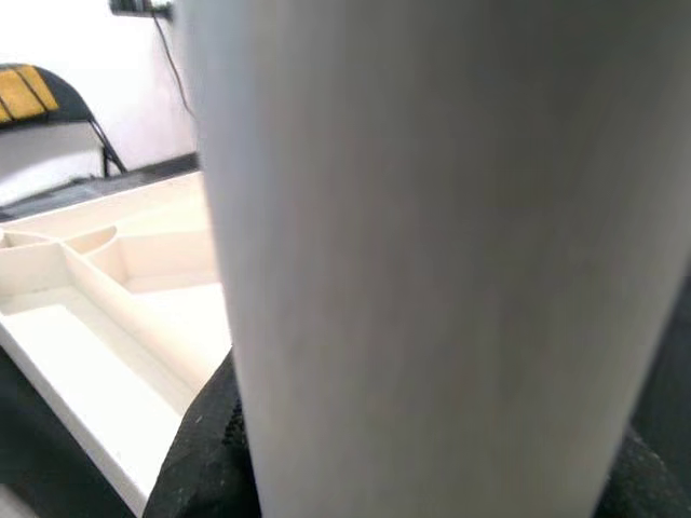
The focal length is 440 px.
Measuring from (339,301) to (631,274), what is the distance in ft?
0.111

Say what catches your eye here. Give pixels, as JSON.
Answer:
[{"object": "folding chair", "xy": [50, 101]}]

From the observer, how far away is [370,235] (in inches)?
1.82

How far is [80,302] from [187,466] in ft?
0.744

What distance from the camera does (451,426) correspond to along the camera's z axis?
0.176 feet

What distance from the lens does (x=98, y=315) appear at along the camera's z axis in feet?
0.780

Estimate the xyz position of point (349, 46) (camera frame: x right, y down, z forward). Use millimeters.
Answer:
(0, -20, 41)

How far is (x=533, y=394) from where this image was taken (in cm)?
5.2

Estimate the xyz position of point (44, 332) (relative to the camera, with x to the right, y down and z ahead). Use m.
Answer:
(-0.161, 0.042, 0.232)

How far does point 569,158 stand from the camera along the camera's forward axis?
1.68 inches

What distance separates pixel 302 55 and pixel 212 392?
2.10 inches

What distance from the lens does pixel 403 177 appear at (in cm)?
4.4

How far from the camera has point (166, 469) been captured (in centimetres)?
6.1

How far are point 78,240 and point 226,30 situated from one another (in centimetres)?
27.0

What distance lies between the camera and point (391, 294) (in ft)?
0.158
